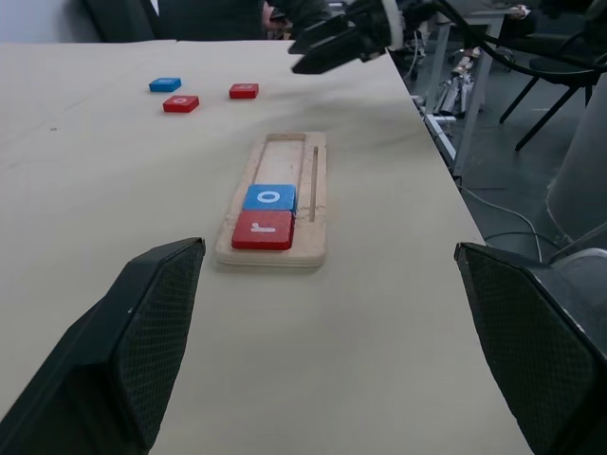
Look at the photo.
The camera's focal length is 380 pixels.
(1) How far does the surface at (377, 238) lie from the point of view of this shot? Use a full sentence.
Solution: From the viewpoint of this photo, the surface at (377, 238) is 8.6 inches away.
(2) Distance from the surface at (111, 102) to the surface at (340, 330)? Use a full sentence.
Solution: Measured point to point, the surface at (340, 330) and the surface at (111, 102) are 15.7 inches apart.
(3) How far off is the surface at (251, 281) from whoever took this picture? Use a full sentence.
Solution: The surface at (251, 281) lies at roughly 7.7 inches from the camera.
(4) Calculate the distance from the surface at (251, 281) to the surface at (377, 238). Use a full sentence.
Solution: The actual distance between the surface at (251, 281) and the surface at (377, 238) is close to 3.1 inches.
